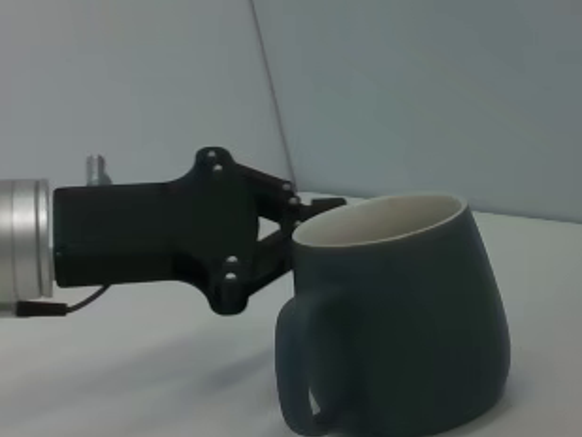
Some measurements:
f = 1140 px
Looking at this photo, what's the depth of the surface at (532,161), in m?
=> It's about 0.741 metres away.
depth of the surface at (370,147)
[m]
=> Estimated at 0.886 metres.
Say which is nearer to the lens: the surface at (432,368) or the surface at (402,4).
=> The surface at (432,368) is closer to the camera.
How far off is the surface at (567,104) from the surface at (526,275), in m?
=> About 0.117 metres.
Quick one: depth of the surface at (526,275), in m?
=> Looks like 0.657 metres.
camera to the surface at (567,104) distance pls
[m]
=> Looks like 0.698 metres.
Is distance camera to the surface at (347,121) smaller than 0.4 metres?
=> No.
